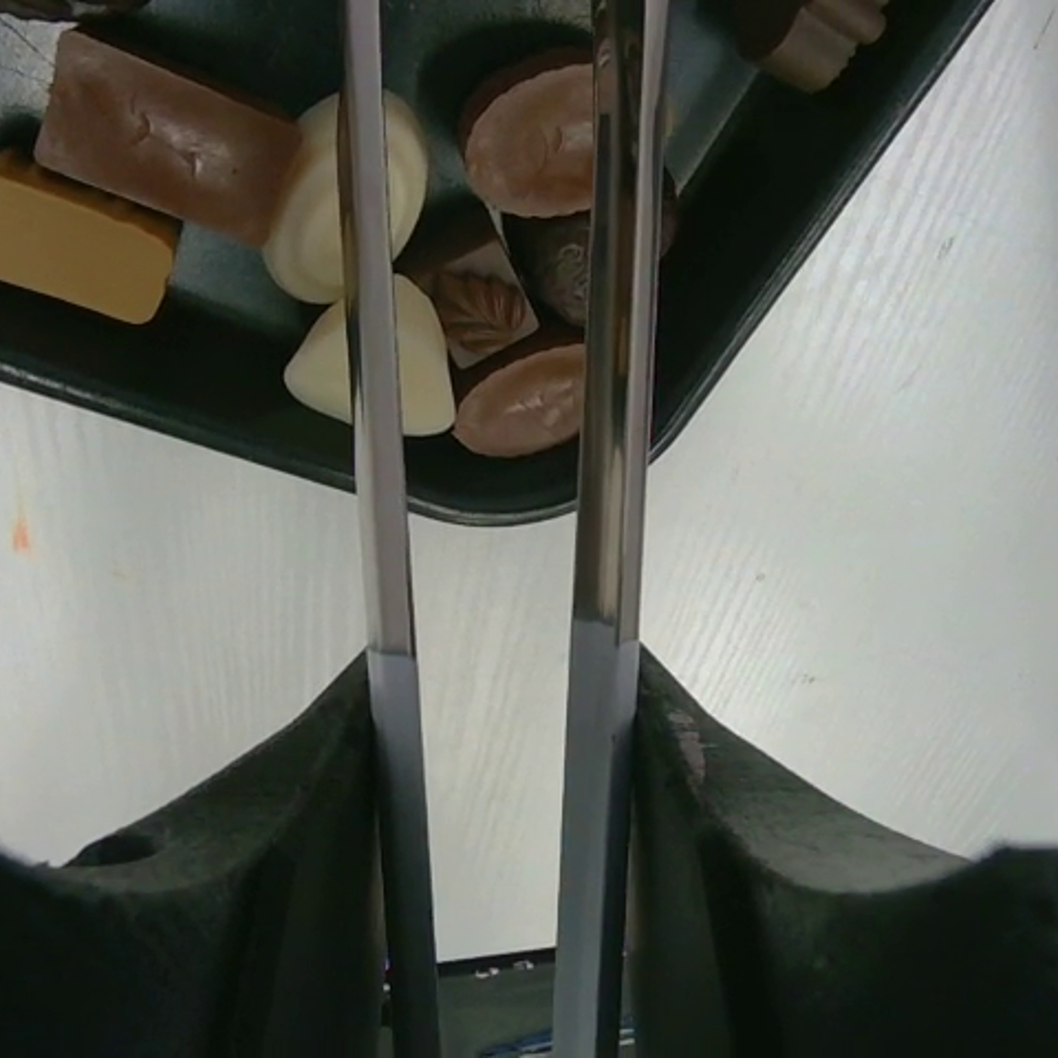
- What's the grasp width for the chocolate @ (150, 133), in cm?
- ~2.0 centimetres
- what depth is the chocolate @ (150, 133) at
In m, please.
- ~0.144 metres
